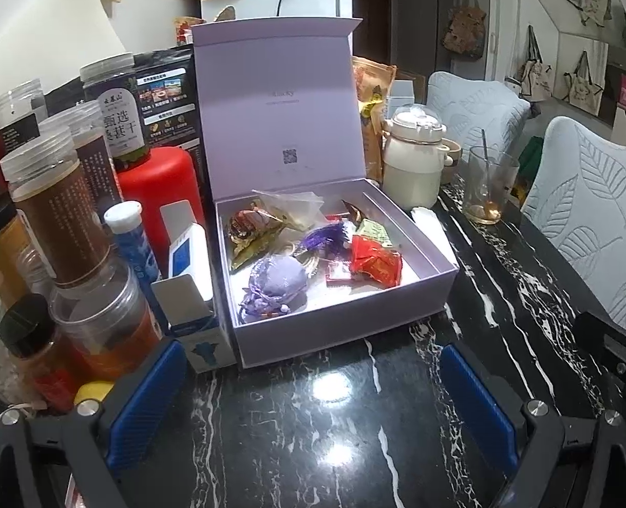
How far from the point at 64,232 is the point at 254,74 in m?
0.319

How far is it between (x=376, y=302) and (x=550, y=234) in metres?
0.435

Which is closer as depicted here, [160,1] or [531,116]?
[160,1]

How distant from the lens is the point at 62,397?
0.645 feet

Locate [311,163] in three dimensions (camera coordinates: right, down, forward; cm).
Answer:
(-0.1, -12.5, 42.6)

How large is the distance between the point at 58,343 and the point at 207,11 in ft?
3.479

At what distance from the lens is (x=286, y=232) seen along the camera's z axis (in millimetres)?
410

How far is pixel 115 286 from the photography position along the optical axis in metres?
0.204

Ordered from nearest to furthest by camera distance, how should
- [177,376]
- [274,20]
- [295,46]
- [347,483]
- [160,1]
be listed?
1. [177,376]
2. [347,483]
3. [274,20]
4. [295,46]
5. [160,1]

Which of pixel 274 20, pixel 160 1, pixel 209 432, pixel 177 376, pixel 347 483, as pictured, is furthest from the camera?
pixel 160 1

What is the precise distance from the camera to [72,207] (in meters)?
0.163

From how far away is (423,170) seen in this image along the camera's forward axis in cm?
42.7

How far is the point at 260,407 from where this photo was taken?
24.4 centimetres

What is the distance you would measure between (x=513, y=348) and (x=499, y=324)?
35 millimetres

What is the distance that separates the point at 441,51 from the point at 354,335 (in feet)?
10.455

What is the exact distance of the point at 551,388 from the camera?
22.9 centimetres

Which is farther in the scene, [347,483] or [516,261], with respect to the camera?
[516,261]

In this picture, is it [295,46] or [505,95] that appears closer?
[295,46]

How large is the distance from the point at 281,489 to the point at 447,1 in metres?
3.419

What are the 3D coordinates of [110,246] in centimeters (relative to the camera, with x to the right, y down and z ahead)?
(-15.8, -0.6, 21.0)

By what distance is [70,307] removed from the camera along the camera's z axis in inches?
7.19

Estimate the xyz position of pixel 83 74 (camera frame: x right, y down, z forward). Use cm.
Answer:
(-21.4, -16.8, 20.0)

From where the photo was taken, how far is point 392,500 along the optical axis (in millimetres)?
176
